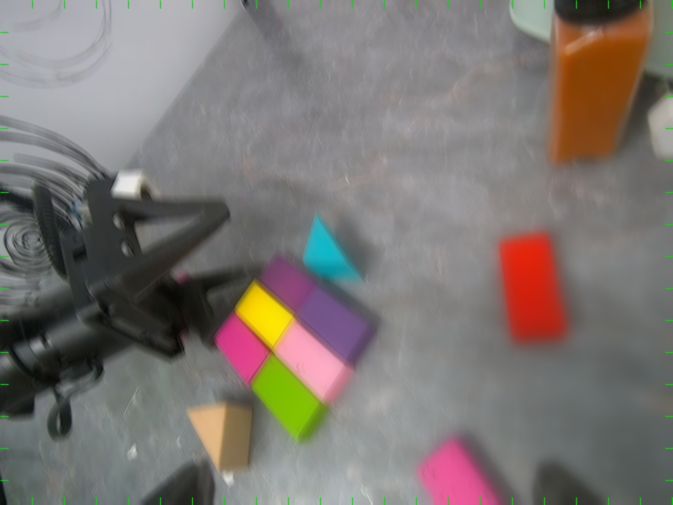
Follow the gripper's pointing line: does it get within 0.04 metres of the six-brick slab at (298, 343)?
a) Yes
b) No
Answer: b)
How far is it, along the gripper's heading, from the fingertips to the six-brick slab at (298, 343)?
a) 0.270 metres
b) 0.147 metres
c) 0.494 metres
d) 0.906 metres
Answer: b)
